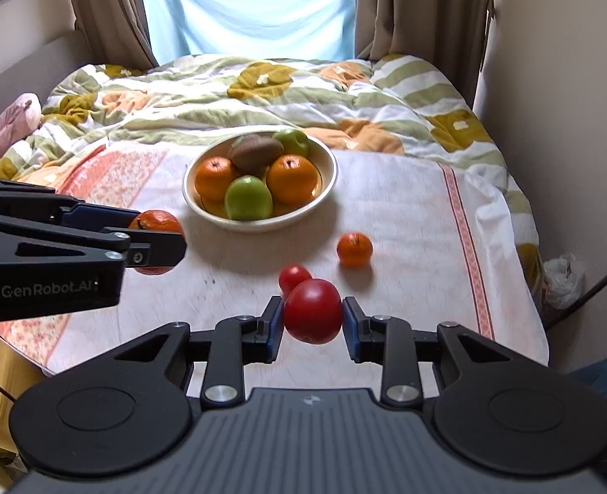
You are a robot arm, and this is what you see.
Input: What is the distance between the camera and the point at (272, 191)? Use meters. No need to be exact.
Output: 0.35 meters, roughly.
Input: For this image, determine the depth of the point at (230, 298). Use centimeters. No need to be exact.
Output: It's about 30 centimeters away.
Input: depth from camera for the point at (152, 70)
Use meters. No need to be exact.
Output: 1.29 meters or so.
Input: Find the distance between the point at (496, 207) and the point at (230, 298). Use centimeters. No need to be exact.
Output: Roughly 34 centimeters in a straight line.
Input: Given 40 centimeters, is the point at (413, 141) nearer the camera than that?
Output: no
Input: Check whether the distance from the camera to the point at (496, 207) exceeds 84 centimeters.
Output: no
